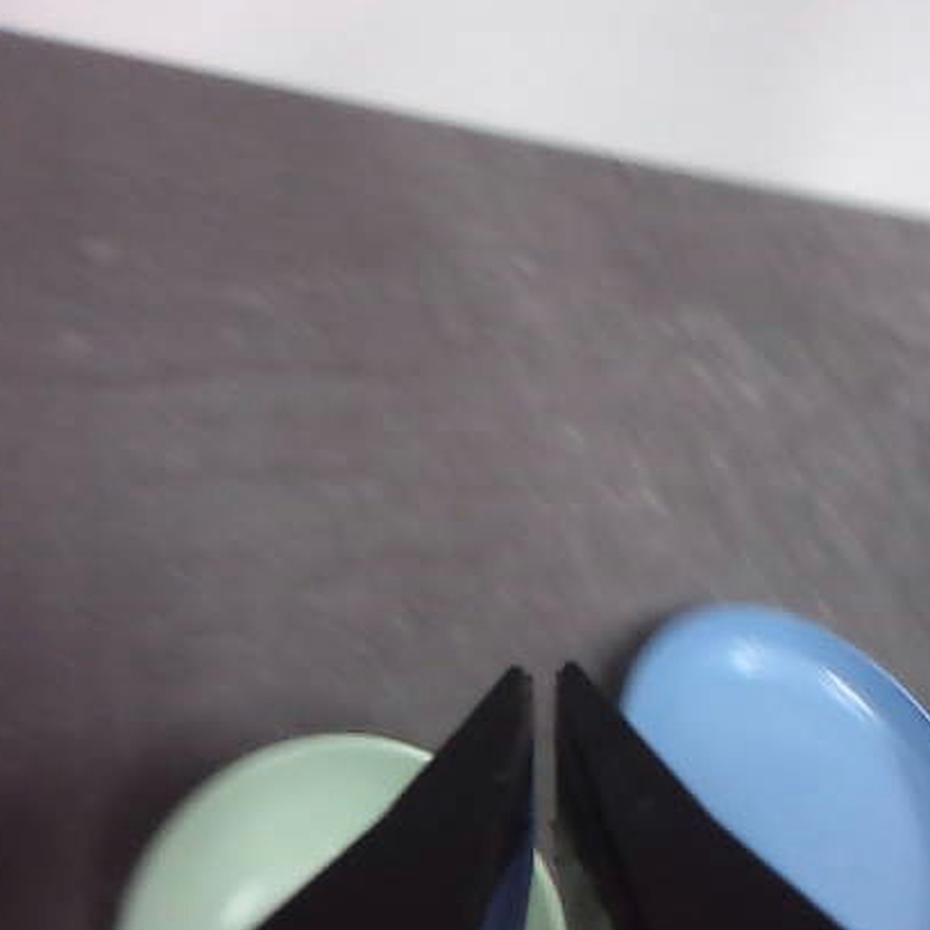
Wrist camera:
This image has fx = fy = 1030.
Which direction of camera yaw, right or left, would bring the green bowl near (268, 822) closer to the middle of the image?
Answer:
left
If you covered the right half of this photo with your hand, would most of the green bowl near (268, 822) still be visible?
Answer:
yes
